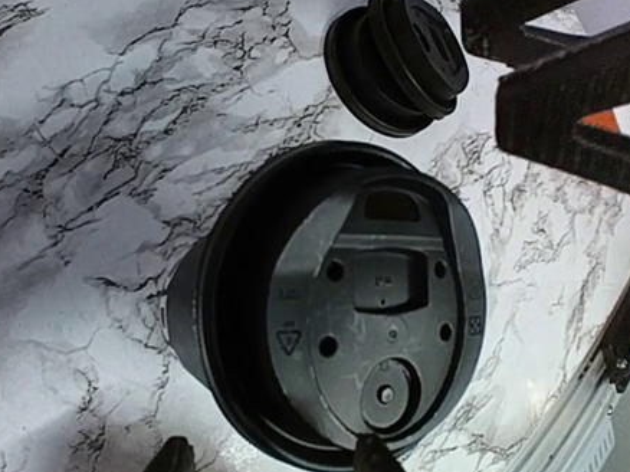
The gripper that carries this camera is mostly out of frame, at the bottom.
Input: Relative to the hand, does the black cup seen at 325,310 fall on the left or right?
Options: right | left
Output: right
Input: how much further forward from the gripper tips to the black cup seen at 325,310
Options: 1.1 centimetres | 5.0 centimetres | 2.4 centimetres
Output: 2.4 centimetres
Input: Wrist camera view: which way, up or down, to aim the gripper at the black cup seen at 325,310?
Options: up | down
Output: up
